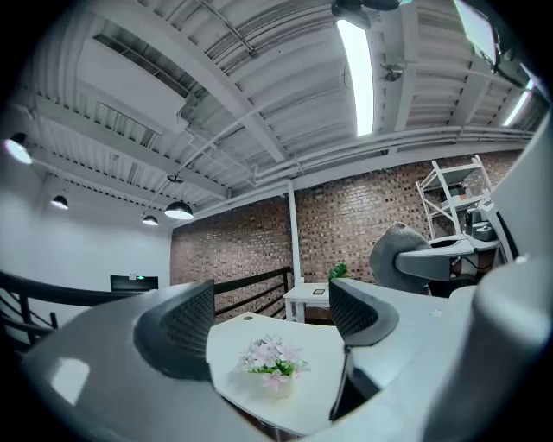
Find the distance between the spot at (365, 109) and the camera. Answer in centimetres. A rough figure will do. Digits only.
87

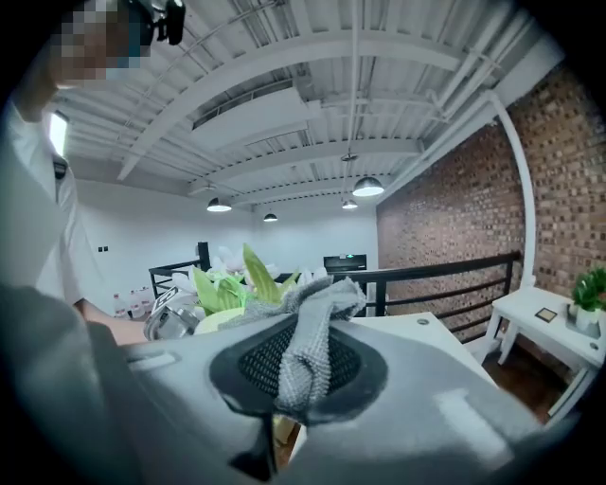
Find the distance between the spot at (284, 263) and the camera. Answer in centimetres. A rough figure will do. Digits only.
629

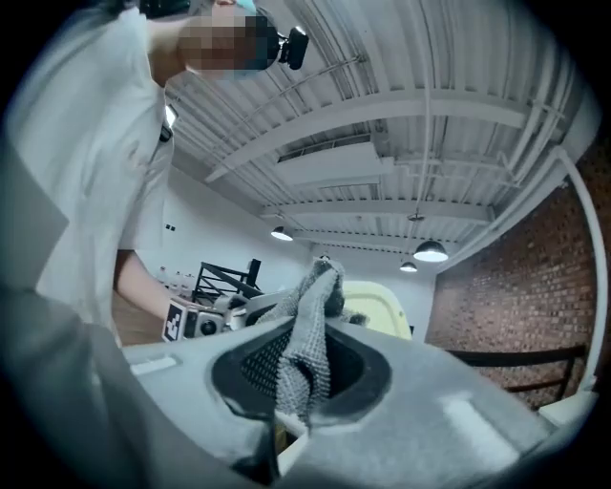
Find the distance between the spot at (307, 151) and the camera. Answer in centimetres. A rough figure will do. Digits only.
174

